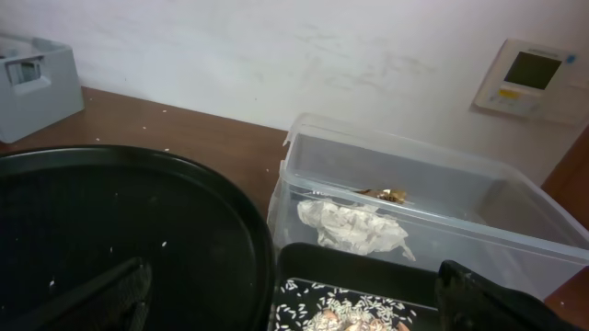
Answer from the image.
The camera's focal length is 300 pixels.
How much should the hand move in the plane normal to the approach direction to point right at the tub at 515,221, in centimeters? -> Right 30.5 cm, down 16.7 cm.
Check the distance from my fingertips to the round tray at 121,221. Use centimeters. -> About 28.8 cm.
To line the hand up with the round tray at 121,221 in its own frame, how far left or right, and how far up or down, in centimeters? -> Left 18.4 cm, down 11.6 cm.
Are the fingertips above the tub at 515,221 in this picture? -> No.
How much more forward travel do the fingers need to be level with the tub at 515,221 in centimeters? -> About 26.6 cm.
